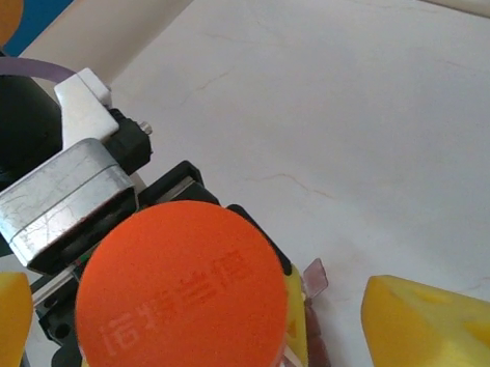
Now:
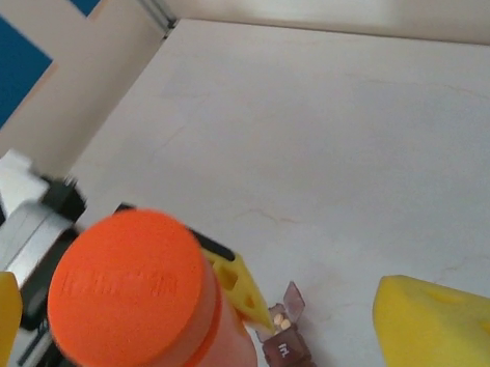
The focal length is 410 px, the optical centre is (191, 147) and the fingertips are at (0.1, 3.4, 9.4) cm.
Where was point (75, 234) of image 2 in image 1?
[133, 193]
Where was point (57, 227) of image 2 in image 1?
[116, 184]
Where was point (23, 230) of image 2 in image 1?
[77, 173]
